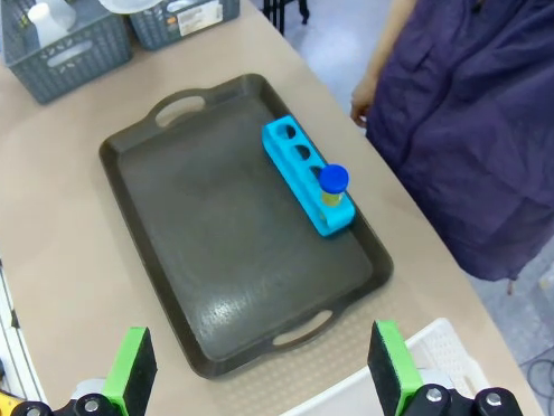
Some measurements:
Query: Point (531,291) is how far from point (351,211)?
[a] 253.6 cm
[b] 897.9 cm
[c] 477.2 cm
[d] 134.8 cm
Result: [d] 134.8 cm
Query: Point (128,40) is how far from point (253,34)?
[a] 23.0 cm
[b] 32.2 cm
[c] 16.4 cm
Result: [a] 23.0 cm
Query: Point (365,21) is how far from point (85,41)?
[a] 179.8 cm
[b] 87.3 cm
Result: [a] 179.8 cm
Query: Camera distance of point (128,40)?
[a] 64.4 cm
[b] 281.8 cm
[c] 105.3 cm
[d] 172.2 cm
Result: [a] 64.4 cm
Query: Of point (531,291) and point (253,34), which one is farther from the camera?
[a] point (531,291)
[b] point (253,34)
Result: [a] point (531,291)
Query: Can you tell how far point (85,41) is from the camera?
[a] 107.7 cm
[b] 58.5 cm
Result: [b] 58.5 cm
